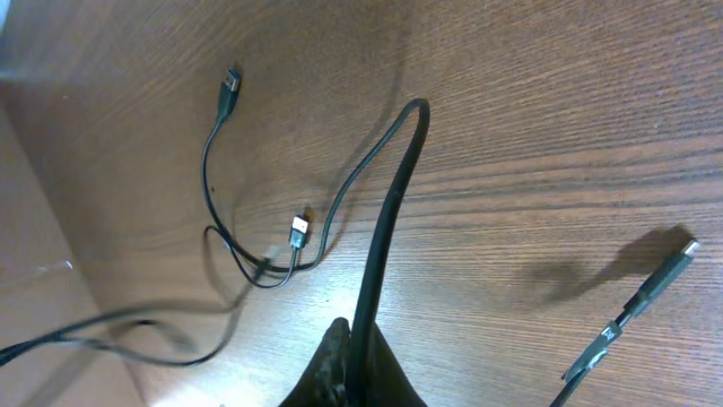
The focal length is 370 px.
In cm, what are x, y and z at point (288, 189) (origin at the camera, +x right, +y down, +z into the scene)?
(-5.9, -1.1, 31.1)

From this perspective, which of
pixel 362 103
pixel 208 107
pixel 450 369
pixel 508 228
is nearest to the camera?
pixel 508 228

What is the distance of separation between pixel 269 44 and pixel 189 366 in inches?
21.95

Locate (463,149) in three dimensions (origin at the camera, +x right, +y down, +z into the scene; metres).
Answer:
(0.060, -0.030, 0.209)

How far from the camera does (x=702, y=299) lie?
0.541 ft

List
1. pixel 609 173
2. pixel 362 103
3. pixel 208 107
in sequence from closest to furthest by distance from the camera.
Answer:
pixel 609 173 < pixel 362 103 < pixel 208 107

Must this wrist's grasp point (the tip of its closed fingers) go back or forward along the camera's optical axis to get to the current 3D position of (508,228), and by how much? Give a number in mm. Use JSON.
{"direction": "forward", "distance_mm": 113}

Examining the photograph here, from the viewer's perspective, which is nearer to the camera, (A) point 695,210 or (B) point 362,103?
(A) point 695,210

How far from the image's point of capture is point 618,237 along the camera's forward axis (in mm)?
177

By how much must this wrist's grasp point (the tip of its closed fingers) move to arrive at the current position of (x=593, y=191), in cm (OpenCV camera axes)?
(11.4, -4.0, 8.2)

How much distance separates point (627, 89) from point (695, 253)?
0.259ft

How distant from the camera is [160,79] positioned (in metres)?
0.377

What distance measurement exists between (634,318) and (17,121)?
1.046m

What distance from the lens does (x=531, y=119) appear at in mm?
183

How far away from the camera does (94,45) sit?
1.454 feet

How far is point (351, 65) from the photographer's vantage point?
9.26 inches

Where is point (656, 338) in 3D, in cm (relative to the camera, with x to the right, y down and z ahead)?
(14.9, 6.8, 18.1)

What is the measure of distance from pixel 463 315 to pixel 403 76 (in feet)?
0.523

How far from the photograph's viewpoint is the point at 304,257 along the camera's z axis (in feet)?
1.073

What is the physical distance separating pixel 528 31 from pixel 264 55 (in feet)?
0.617

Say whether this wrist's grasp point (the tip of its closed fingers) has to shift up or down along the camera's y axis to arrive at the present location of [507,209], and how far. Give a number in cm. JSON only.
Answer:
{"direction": "up", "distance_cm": 3.1}

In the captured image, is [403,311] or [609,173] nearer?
[609,173]

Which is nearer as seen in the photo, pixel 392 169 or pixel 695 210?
pixel 695 210

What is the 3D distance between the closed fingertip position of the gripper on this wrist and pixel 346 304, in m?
0.225

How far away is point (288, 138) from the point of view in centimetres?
29.1

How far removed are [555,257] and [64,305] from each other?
99.5 centimetres

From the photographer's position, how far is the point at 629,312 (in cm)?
18.3
